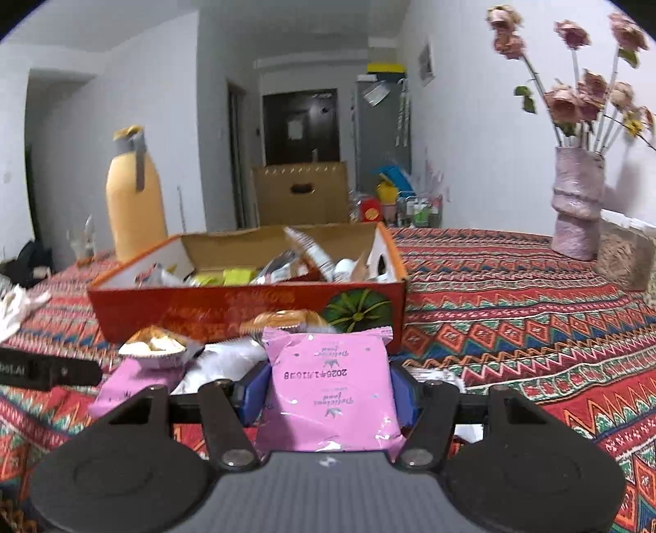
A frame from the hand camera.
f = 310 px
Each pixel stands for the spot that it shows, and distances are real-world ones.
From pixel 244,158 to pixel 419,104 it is 8.2 feet.
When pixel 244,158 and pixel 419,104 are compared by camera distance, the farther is pixel 244,158.
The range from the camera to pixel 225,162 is 10.1 feet.
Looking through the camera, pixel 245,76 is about 10.9 feet away.
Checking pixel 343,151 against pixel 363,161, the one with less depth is pixel 363,161.
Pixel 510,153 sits 3.1 feet from the camera.
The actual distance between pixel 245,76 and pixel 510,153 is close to 12.8 feet.
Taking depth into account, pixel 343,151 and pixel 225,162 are 6.8 feet apart.
